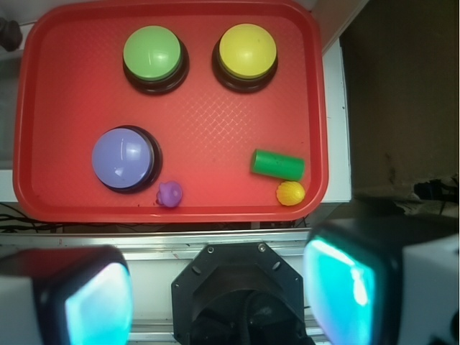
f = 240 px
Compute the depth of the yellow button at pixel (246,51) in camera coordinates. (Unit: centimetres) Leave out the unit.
29.6
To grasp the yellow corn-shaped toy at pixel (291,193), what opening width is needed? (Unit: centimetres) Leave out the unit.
3.5
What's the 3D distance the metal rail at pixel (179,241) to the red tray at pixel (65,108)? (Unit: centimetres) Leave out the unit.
24.1
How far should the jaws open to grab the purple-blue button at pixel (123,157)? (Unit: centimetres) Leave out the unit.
7.5
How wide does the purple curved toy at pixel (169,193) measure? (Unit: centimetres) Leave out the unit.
3.1
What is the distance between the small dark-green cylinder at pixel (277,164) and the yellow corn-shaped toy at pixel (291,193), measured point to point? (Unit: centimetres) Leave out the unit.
3.9
